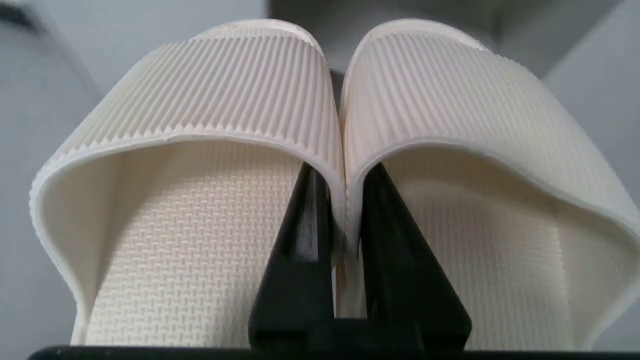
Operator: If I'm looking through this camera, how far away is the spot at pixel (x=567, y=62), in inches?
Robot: 10.4 inches
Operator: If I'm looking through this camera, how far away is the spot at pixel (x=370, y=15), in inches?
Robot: 10.8 inches
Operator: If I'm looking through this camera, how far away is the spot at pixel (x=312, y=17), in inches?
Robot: 11.4 inches
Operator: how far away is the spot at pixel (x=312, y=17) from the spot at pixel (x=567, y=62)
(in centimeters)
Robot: 21.7 centimeters
